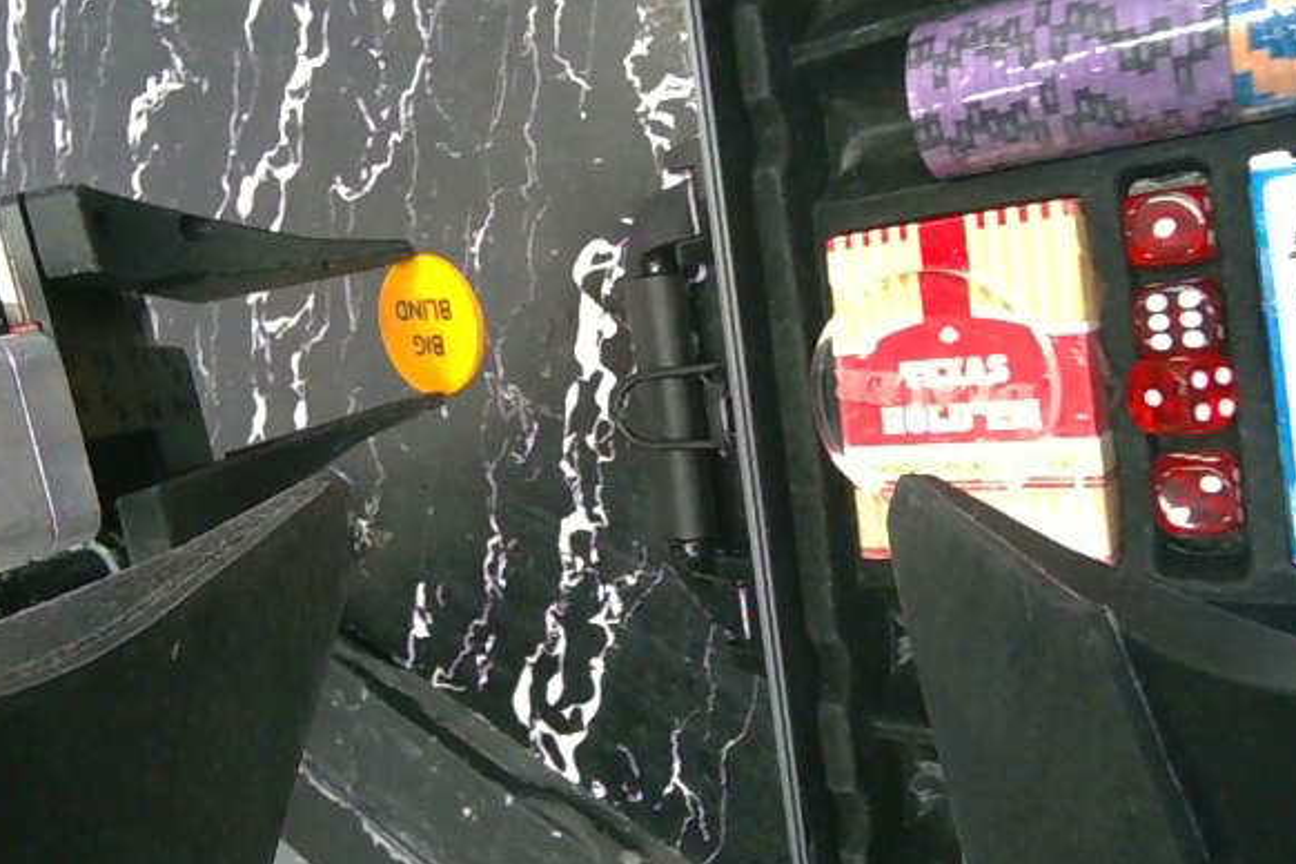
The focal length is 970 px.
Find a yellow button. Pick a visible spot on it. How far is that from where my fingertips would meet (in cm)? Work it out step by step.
Where the fingertips would meet: pixel (583, 478), depth ≈ 14.9 cm
Yellow button: pixel (433, 326), depth ≈ 32.5 cm
Ahead = object depth - fingertip depth = 32.5 - 14.9 = 17.6 cm
Right of the fingertips ≈ -6.0 cm
Down from the fingertips ≈ -3.0 cm
Distance = √(ahead² + right² + down²) = √(17.6² + (-6.0)² + (-3.0)²) = 18.8 cm
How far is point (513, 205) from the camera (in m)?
0.37
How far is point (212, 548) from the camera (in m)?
0.11
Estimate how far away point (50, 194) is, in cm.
22.0
